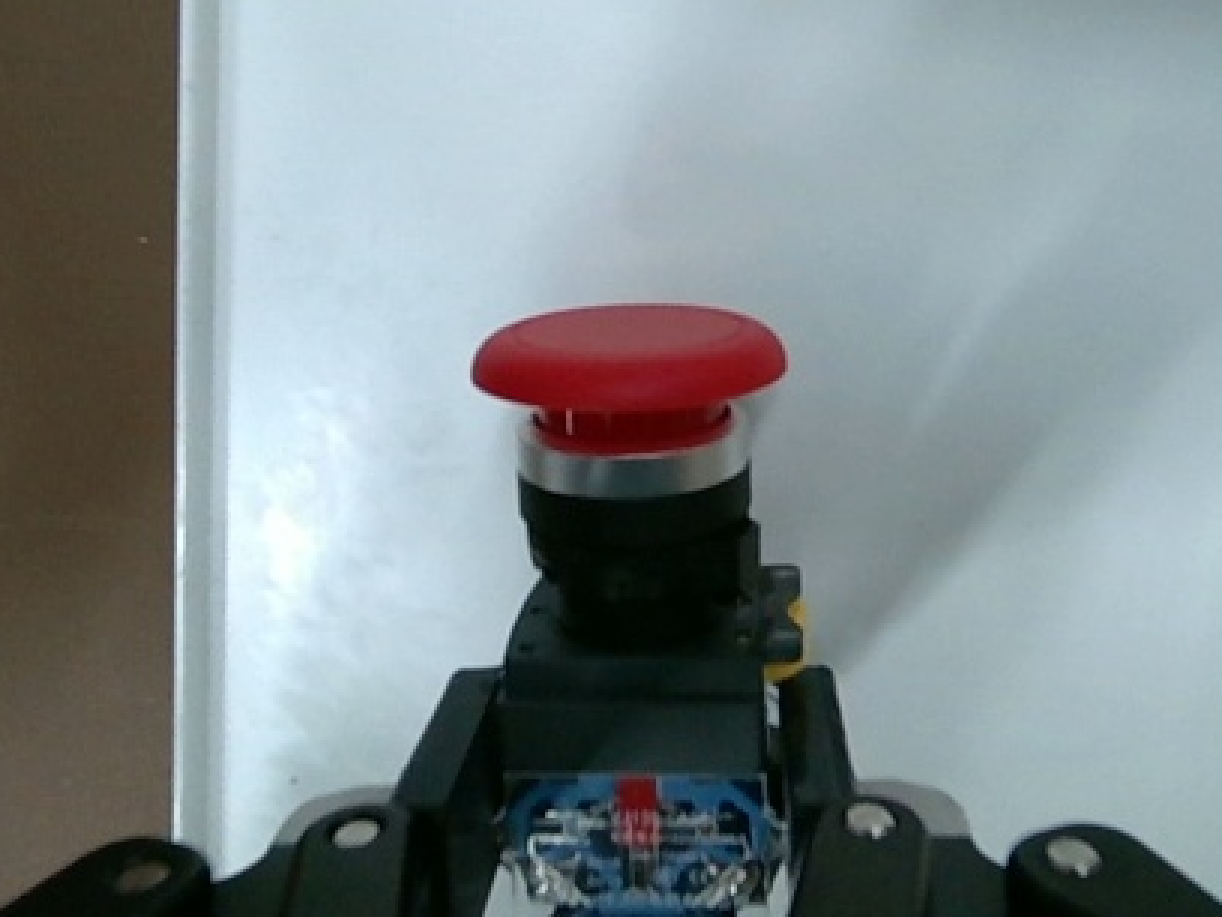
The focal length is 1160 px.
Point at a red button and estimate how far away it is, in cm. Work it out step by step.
Location: (621, 376)
Edge pixels: (484, 386), (786, 367)
Span in pixels = sqrt((786 - 484)^2 + (386 - 367)^2) = 303 px
True span ≈ 3.9 cm
Distance from the camera = focal length * true span / span in pixels = 1160 * 3.9 / 303 = 14.9 cm
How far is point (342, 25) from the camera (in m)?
0.183
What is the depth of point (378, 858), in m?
0.112
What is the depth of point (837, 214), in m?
0.189
